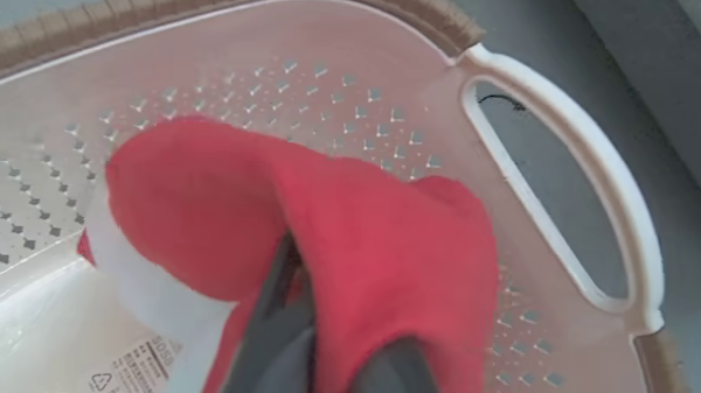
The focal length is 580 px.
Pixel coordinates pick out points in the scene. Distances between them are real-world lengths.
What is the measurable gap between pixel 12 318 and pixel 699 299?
415 millimetres

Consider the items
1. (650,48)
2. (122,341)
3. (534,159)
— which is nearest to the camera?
(122,341)

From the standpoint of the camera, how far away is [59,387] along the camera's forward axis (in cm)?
26.8

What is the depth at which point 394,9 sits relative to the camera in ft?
0.666

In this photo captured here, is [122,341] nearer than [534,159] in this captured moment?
Yes

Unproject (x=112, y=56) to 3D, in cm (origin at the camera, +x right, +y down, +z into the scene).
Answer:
(-7.7, -4.6, 18.4)

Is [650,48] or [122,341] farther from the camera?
[650,48]

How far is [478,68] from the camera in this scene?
19.9 centimetres

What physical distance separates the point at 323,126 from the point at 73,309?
152mm

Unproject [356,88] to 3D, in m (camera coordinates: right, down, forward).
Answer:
(0.003, -0.045, 0.236)

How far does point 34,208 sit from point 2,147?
0.052 meters

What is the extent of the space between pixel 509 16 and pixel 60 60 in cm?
32.3

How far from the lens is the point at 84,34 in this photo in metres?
0.171

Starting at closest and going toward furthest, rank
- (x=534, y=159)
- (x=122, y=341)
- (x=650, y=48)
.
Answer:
(x=122, y=341)
(x=650, y=48)
(x=534, y=159)

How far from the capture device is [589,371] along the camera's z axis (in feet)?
0.684

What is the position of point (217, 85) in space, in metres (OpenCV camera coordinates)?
(-0.054, -0.046, 0.233)

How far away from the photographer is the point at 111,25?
174mm

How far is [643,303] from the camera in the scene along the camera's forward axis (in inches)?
7.28

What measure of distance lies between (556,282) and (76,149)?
0.190m

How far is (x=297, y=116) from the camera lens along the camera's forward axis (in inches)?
10.23

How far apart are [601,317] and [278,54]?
154mm

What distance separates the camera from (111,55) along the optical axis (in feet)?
0.603
